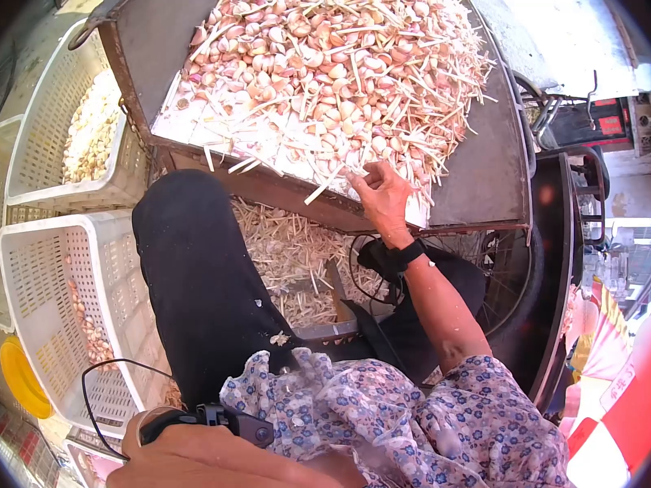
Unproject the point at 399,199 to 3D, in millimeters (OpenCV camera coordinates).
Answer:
(104, -63, 338)

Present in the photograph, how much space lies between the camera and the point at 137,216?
222mm

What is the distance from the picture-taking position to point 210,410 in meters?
0.14

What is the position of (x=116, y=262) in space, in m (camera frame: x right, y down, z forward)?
(-0.400, 0.030, 0.353)

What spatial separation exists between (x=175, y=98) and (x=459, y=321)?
523mm

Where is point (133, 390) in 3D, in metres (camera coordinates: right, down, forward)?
(-0.372, 0.278, 0.311)

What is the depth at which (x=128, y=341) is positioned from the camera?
0.36 meters

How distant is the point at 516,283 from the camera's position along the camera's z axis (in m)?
0.57

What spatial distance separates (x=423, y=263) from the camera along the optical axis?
1.066 ft

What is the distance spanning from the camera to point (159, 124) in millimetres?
279

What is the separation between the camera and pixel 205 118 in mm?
310

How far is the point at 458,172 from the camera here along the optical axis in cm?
47.7

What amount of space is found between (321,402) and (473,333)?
0.22 m

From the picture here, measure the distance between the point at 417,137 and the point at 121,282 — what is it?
2.171ft

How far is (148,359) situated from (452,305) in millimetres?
638

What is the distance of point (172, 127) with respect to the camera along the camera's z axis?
0.29 meters

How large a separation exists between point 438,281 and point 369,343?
155mm

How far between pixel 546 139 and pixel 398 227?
756.4cm
